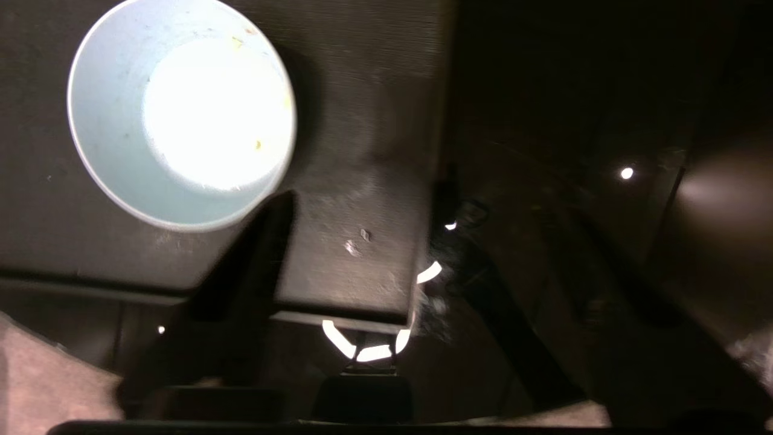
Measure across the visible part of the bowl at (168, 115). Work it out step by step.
Physical span ≈ 12.7 cm
Endpoints: (68, 115), (295, 115)
Apparent span = 295 - 68 = 227 px
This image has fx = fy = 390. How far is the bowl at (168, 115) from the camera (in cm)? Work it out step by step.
Distance from the camera = focal length · physical span / apparent span = 390 · 12.7 / 227 = 21.8 cm
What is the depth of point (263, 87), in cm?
22.3
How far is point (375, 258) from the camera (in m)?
0.239
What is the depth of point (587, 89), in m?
0.220
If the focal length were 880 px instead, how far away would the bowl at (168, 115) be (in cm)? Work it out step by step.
Distance from the camera = focal length · physical span / apparent span = 880 · 12.7 / 227 = 49.2 cm
